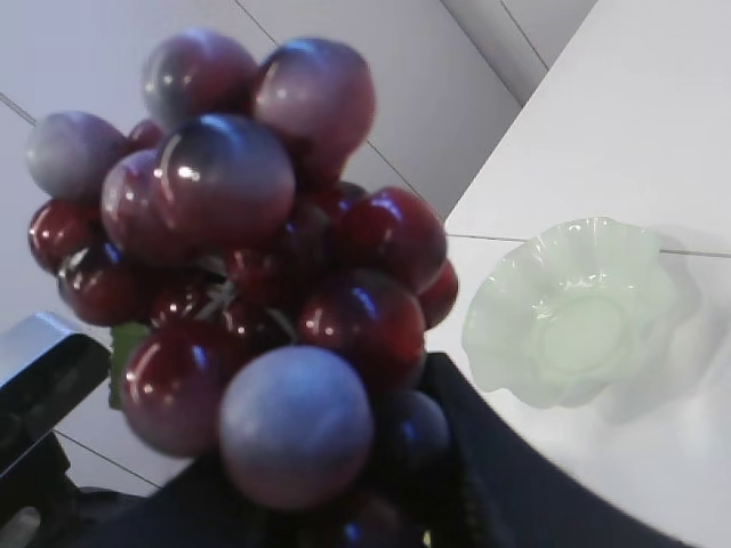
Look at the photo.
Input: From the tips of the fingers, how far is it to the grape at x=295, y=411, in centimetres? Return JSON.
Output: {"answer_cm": 5.7}
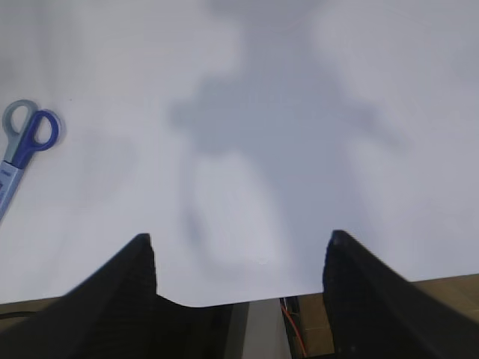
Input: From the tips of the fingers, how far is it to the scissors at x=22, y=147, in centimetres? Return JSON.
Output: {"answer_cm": 27.4}
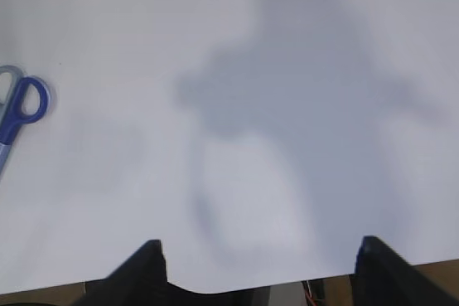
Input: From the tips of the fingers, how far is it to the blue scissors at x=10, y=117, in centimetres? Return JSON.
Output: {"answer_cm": 27.4}
